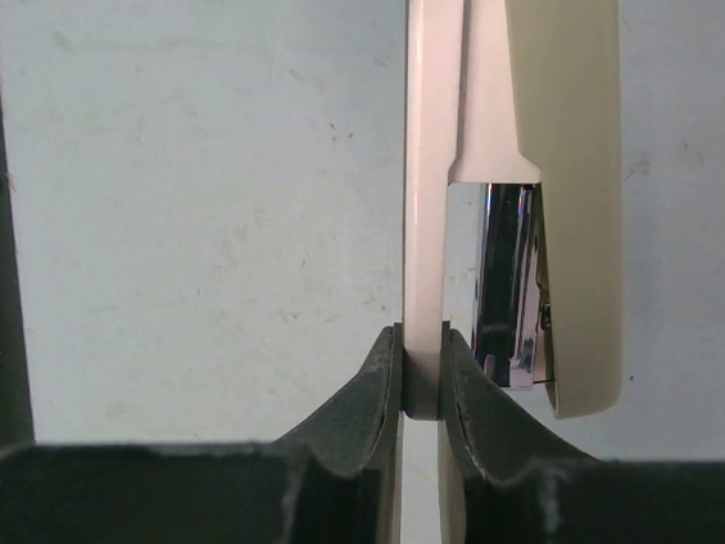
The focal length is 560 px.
Prompt: Depth estimate for the spot at pixel (10, 248), please. No need to be exact.
Response: 240 millimeters.

Prompt: Depth estimate for the spot at pixel (209, 59), please. No need to be exact.
Response: 231 millimeters.

Prompt: Depth estimate for the spot at pixel (39, 121), please. No need to be exact.
Response: 231 millimeters.

Prompt: Depth estimate for the spot at pixel (483, 60), please. No need to be exact.
Response: 98 millimeters.

Prompt: Depth estimate for the spot at pixel (565, 286), please. No need to be exact.
Response: 111 millimeters.

Prompt: Depth estimate for the spot at pixel (247, 49), please. No need to be exact.
Response: 231 millimeters.

Prompt: How far does the spot at pixel (552, 490) sit from the spot at pixel (483, 60)? No need to be exact.
Response: 85 millimeters.

